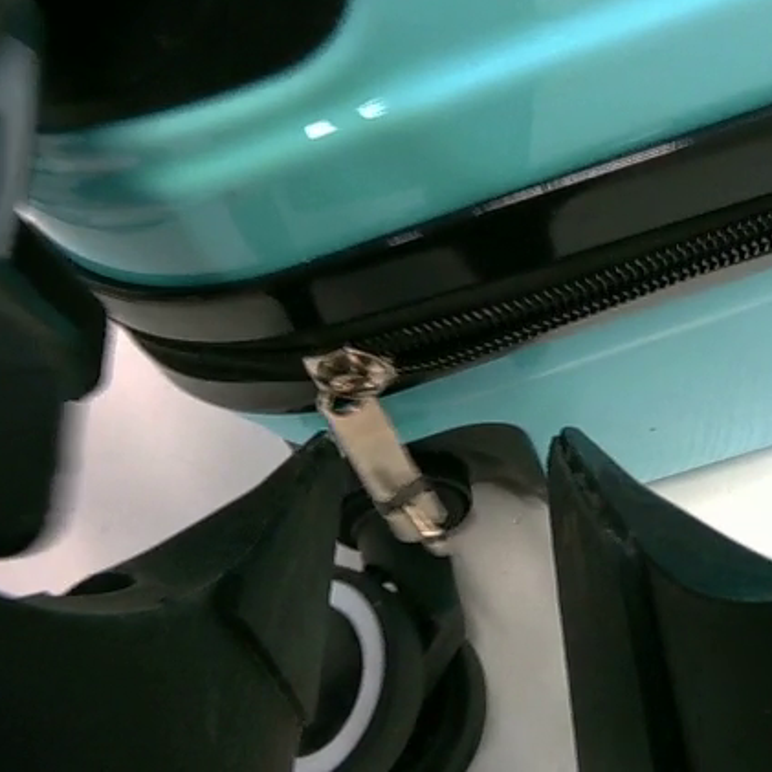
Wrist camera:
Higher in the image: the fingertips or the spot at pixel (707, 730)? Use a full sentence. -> In the image, the fingertips appear higher than the spot at pixel (707, 730).
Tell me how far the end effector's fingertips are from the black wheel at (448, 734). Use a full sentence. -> From the end effector fingertips to the black wheel at (448, 734) it is 8.8 cm.
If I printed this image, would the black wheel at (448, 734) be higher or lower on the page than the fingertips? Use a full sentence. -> In the image, the black wheel at (448, 734) appears lower than the fingertips.
